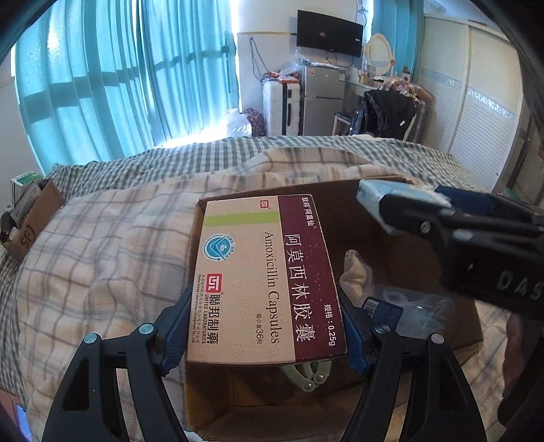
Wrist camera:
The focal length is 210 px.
Input: how about the Amoxicillin box at (262,282), is it farther than 2.8 inches from the camera
Write 1 for yes and 0 for no.
Output: 1
Input: Is the surface at (162,89) more in the foreground than the surface at (107,166)? Write 1 for yes and 0 for no.
Output: 0
Input: Of the surface at (168,80) and the surface at (147,248), which sits deeper in the scene?
Output: the surface at (168,80)
